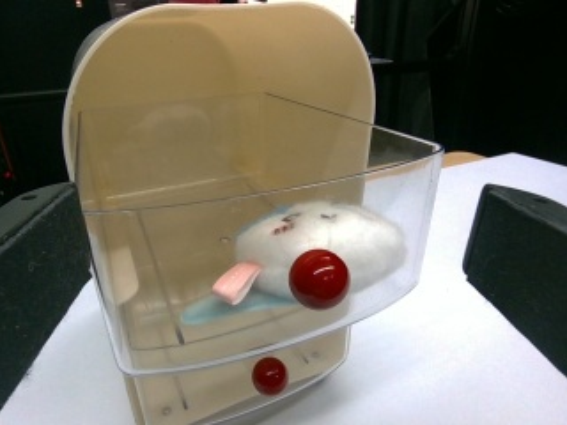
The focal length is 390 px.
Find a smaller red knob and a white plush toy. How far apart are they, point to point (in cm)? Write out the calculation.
Smaller red knob: at (271, 376), depth ≈ 17.8 cm
White plush toy: at (319, 241), depth ≈ 11.2 cm
Difference across the image ≈ 6.8 cm
Depth difference = 17.8 - 11.2 = 6.6 cm
Straight-line distance = sqrt(difference across the image^2 + depth difference^2) = sqrt(6.8^2 + 6.6^2) = 9.5 cm
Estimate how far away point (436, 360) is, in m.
0.254
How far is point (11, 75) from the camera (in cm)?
178.2
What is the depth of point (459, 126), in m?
1.444
